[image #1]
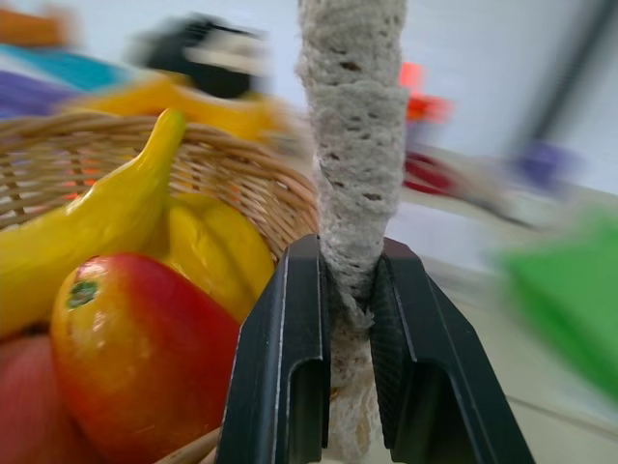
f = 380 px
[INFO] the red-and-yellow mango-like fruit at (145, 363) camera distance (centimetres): 11.3
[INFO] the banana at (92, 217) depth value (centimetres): 17.6
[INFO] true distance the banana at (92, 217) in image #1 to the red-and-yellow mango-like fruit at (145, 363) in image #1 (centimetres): 9.4
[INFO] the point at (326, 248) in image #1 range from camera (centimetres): 7.6
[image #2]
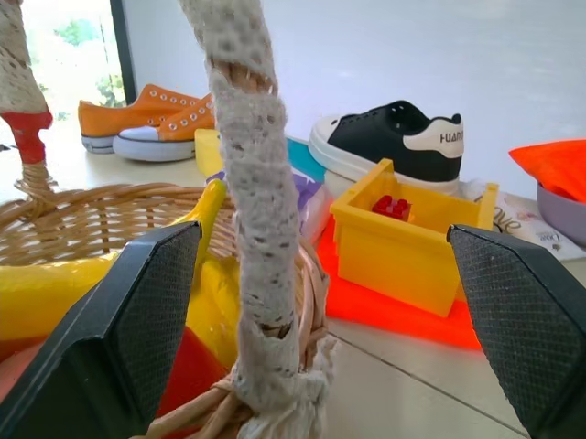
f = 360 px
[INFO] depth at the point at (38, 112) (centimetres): 20.1
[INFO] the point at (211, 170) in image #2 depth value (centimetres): 50.7
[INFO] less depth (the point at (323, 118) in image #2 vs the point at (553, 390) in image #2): point at (553, 390) in image #2
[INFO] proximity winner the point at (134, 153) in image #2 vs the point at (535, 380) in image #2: point at (535, 380) in image #2
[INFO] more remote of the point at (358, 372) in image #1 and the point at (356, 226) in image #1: point at (358, 372) in image #1
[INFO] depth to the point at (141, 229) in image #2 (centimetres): 26.2
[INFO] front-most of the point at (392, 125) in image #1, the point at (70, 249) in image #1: point at (392, 125) in image #1
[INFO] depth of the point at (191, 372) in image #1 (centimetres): 11.8
